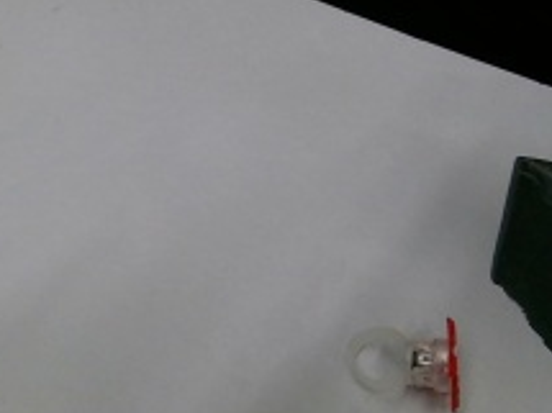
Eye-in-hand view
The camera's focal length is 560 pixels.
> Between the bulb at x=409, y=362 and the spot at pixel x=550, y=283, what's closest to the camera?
the spot at pixel x=550, y=283
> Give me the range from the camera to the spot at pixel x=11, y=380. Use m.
about 0.166 m
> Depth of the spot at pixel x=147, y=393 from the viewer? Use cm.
about 17.2 cm
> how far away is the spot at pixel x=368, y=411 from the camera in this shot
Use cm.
about 18.4 cm
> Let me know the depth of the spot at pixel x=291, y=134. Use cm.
about 27.4 cm
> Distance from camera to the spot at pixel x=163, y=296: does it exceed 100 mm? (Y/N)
Y
